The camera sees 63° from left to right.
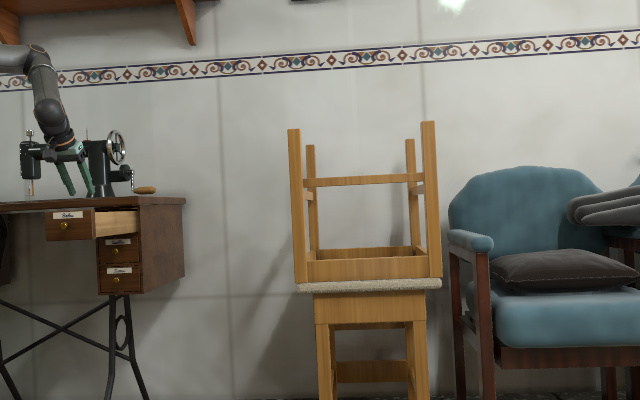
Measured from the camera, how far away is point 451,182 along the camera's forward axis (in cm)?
193.1

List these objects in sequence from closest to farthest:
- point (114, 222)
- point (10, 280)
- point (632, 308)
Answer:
point (632, 308) < point (114, 222) < point (10, 280)

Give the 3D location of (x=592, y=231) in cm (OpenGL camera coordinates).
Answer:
(89.1, -10.3, -170.5)

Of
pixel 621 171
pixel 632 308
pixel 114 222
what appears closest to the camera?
pixel 632 308

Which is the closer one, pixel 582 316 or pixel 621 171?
pixel 582 316

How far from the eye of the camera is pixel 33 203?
62.52 inches

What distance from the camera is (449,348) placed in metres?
1.93

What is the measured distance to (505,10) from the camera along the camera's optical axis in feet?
6.30

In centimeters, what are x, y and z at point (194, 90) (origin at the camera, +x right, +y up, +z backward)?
(-48.2, 42.1, -200.4)

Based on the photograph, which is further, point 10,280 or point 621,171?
point 10,280

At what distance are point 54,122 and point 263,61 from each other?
2.978 feet

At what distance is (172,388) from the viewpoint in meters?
2.00

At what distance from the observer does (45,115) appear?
4.067ft

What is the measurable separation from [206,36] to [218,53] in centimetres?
8.1

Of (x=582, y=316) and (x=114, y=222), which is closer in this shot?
(x=582, y=316)

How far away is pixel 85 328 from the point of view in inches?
79.86

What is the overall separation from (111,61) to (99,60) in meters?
0.05

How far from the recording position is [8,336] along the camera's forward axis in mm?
2051

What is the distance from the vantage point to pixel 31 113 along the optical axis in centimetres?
205.0

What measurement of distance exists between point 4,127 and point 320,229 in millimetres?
1313

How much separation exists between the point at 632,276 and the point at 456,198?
1.857 ft

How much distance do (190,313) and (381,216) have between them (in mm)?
818

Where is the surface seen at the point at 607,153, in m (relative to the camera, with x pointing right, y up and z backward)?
(1.043, 0.169, -1.892)
